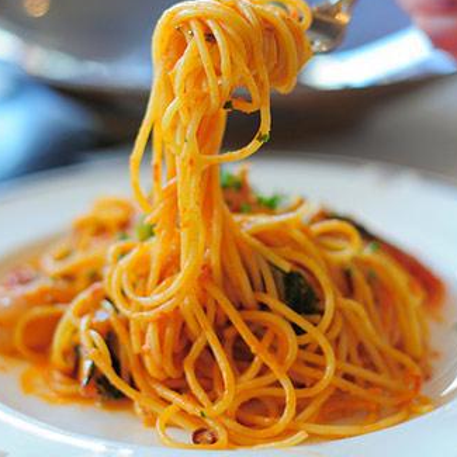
The straight-line distance between point [189, 58] and the spaghetti at [220, 267] is 75 mm.
From the viewpoint of this photo, the spaghetti is 540 mm away.
Looking through the camera, point [297, 232] is about 556 mm away.
